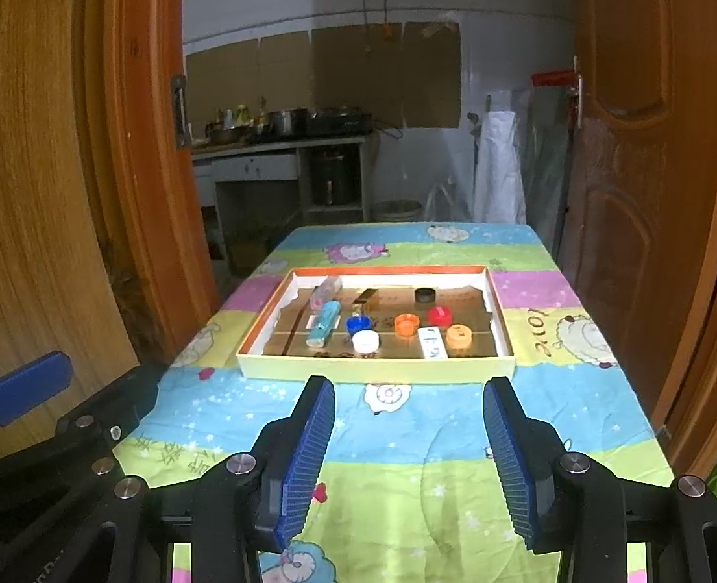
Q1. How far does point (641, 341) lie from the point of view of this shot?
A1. 73 centimetres

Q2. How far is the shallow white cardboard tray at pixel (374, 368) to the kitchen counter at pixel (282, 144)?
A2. 175 centimetres

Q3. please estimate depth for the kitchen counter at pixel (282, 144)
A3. 191 centimetres

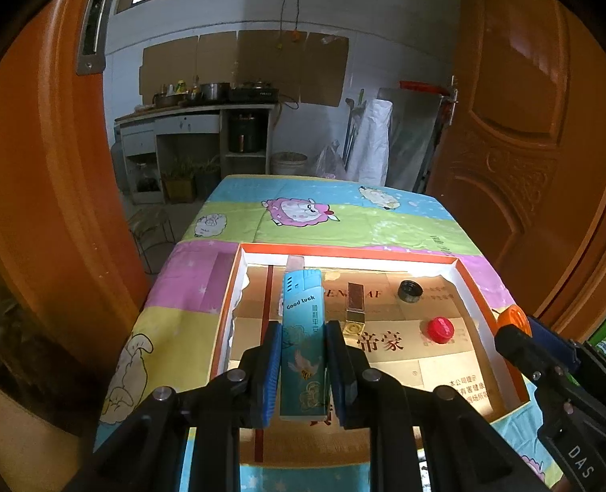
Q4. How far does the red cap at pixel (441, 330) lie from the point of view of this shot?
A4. 22 centimetres

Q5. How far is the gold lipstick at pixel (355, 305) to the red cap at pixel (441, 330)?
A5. 10 centimetres

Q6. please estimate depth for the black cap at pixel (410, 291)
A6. 27 centimetres

